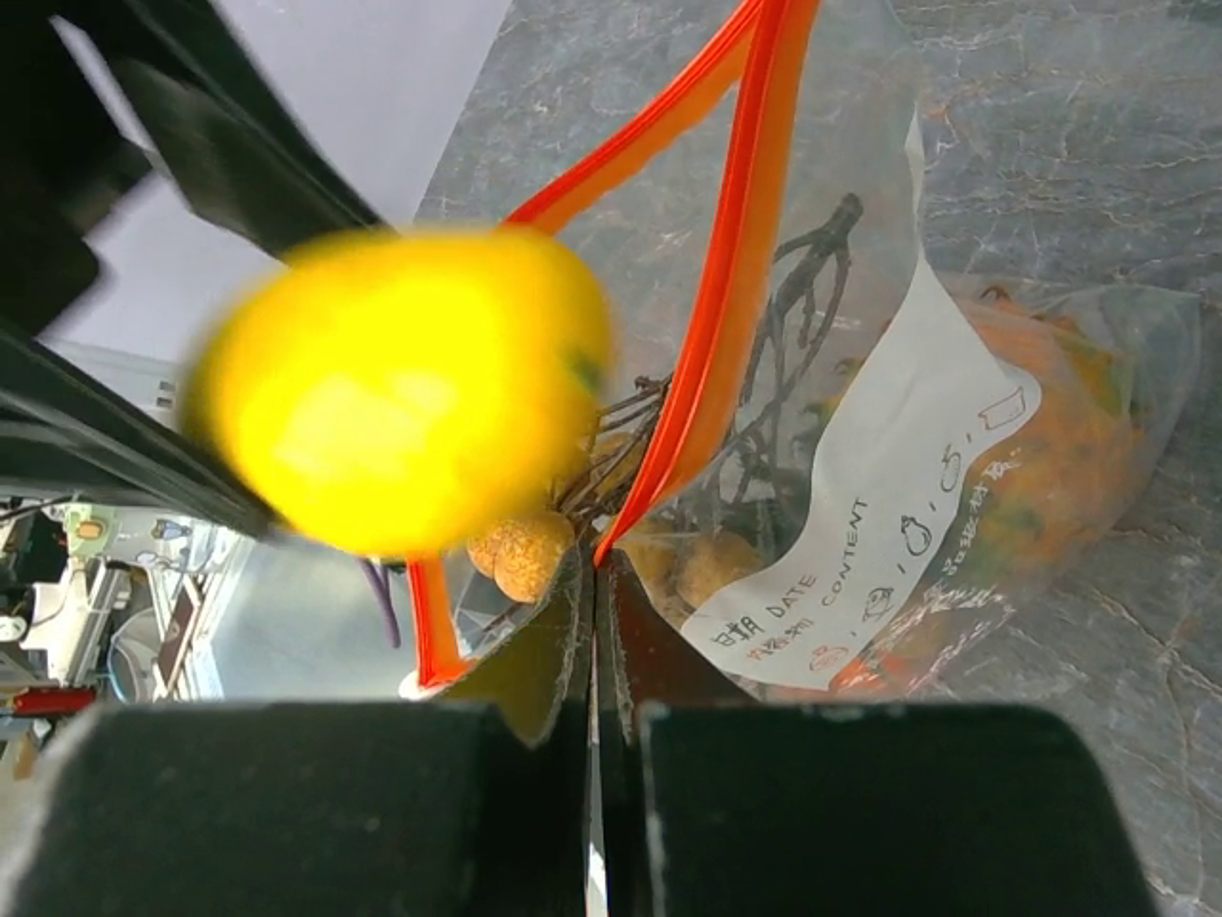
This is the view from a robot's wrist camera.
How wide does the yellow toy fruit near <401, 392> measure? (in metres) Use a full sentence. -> Side to side, the width of the yellow toy fruit near <401, 392> is about 0.059 metres.
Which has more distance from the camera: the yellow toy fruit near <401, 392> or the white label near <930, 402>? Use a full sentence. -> When the white label near <930, 402> and the yellow toy fruit near <401, 392> are compared by camera distance, the farther is the white label.
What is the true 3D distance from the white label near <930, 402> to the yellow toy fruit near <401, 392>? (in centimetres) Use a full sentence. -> Between the white label near <930, 402> and the yellow toy fruit near <401, 392>, the distance is 10.0 centimetres.
